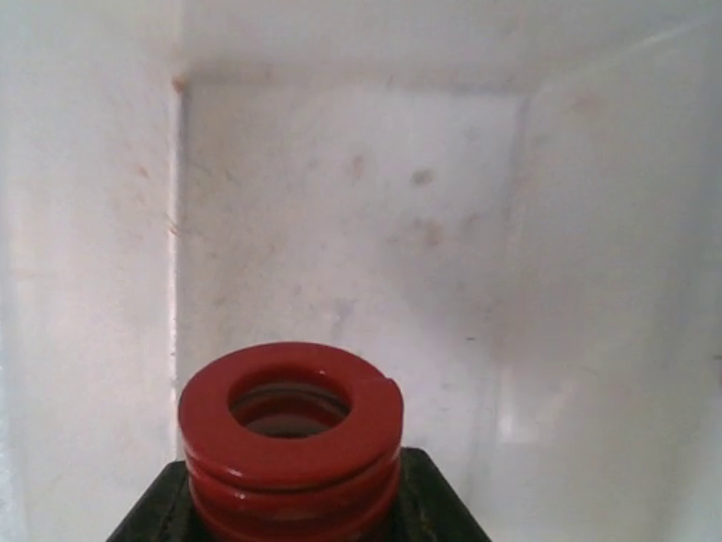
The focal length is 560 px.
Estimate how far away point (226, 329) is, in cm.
15.9
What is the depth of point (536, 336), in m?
0.152
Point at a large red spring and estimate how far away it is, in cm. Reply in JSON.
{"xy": [290, 424], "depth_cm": 9.6}
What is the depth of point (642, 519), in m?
0.162
